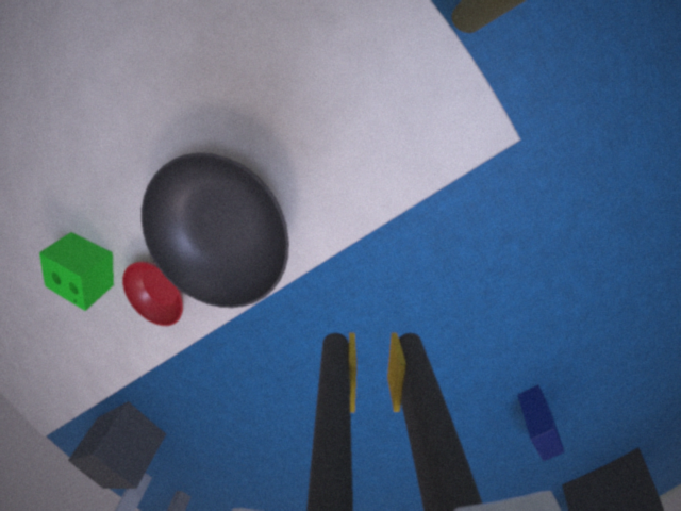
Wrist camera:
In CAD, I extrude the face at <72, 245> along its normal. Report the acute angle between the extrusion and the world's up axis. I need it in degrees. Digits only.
90
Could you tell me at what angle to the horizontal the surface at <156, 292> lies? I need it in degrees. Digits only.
0
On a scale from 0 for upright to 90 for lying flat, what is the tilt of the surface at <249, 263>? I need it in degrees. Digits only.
62
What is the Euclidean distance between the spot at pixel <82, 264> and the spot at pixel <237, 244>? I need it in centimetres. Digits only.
22.0
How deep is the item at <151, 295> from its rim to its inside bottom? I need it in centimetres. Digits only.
2.1
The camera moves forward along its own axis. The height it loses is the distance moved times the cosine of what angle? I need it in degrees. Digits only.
28
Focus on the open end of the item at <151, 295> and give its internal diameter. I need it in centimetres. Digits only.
8.9
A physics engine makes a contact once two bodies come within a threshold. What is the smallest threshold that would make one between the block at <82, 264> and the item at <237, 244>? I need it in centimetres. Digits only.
10.8
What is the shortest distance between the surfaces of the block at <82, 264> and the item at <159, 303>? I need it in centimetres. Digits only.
3.8
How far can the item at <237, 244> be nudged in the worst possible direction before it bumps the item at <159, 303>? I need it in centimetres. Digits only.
1.5
